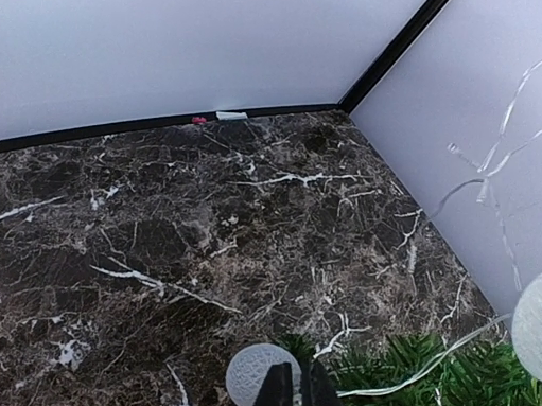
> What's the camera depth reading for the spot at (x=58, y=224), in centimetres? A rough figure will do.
34 cm
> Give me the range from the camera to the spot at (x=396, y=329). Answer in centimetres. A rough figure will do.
50 cm
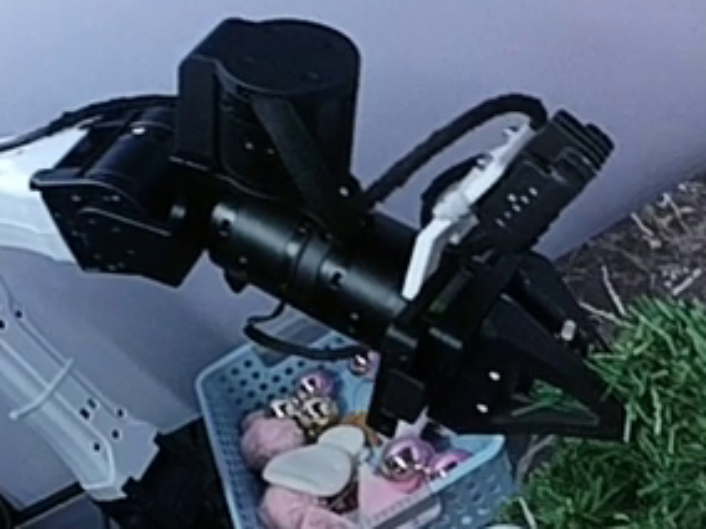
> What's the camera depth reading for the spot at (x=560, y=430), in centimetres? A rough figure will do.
34 cm
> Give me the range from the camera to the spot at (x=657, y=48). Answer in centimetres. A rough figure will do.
84 cm
